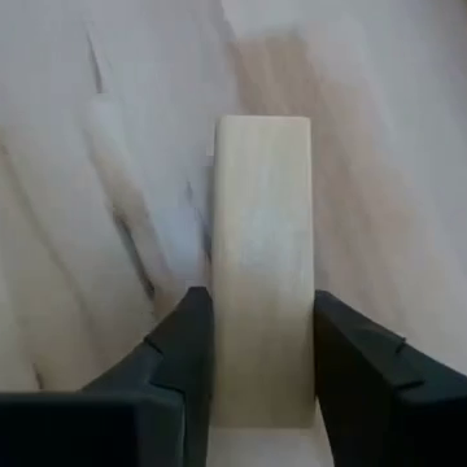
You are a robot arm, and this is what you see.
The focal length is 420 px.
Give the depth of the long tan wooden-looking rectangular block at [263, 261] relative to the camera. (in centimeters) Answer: 10.1 centimeters.
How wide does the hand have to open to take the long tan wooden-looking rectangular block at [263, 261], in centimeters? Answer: 2.4 centimeters.
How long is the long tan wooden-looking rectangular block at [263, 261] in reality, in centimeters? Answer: 7.4 centimeters.
